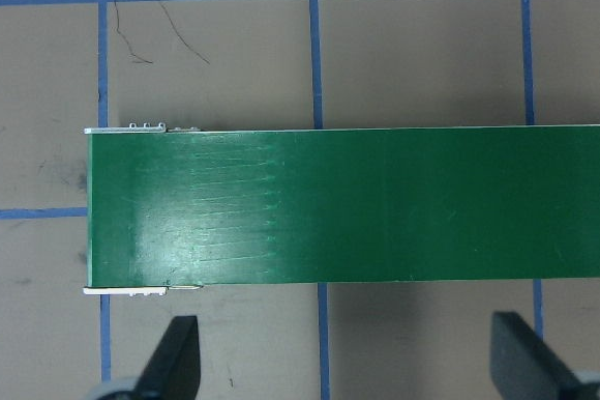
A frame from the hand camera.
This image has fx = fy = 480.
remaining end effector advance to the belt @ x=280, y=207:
30.8 cm.
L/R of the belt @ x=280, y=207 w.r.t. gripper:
Left.
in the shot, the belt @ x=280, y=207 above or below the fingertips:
Above.
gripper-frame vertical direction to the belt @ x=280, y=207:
Down.
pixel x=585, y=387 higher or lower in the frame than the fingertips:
Lower.
